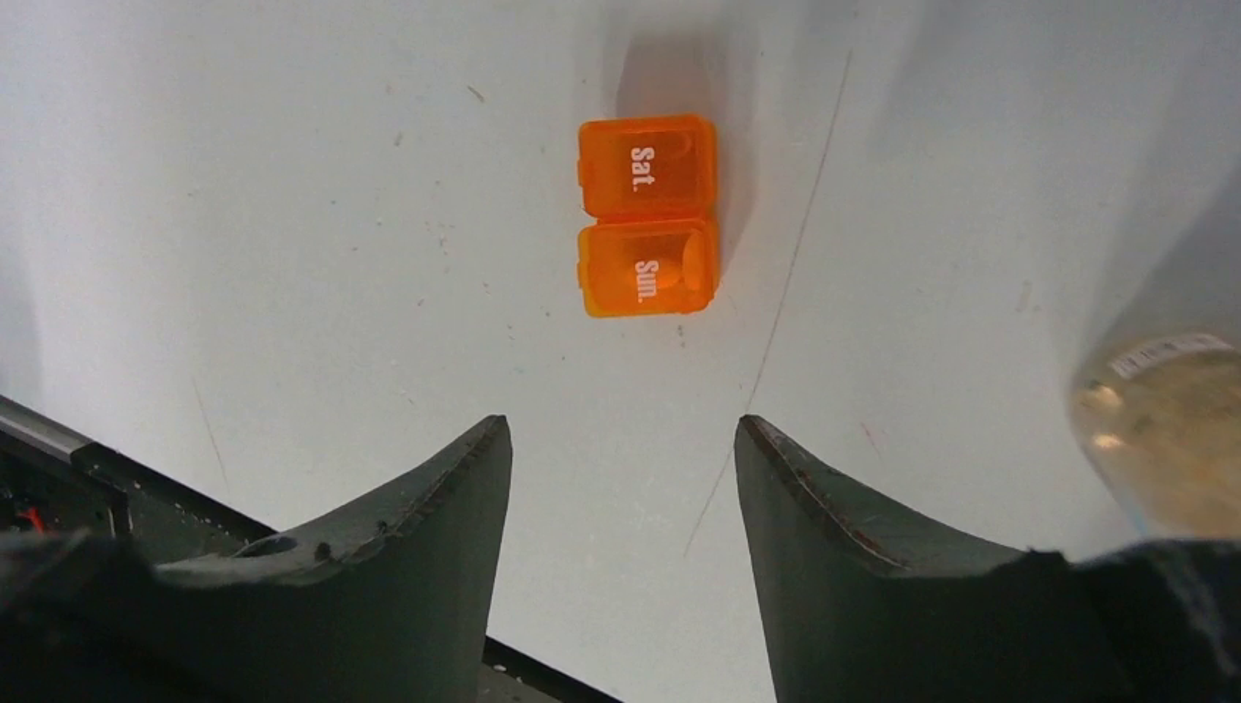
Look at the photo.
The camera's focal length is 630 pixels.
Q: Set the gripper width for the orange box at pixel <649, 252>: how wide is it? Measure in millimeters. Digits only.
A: 35
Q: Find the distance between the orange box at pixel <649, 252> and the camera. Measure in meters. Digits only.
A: 0.189
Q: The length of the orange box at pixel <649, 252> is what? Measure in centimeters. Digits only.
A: 5.6
